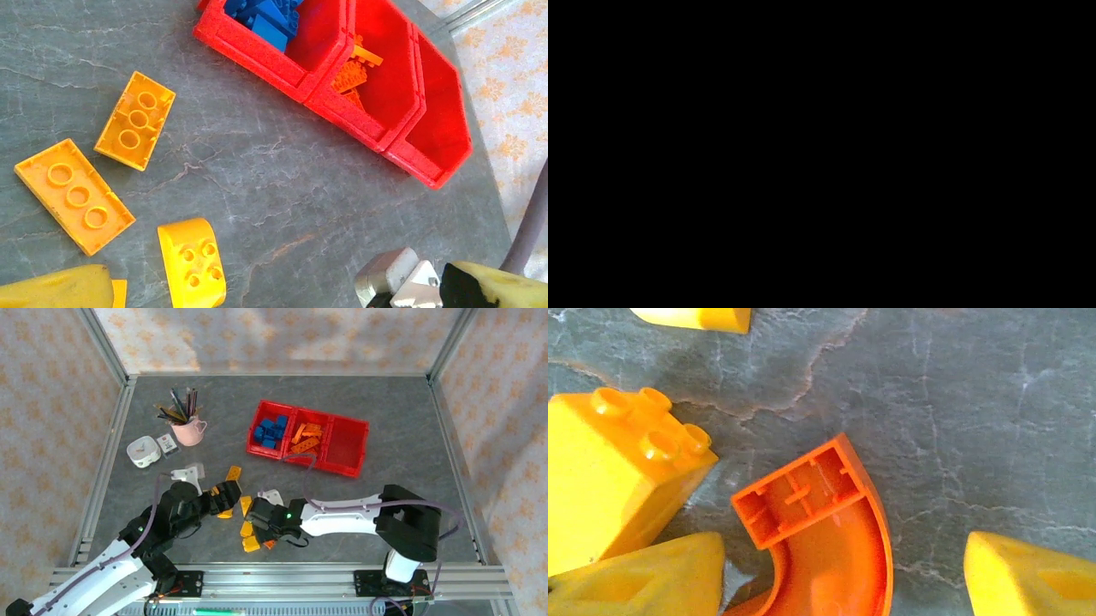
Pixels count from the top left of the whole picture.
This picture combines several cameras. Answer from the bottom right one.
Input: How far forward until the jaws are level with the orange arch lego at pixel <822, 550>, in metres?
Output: Approximately 0.006 metres
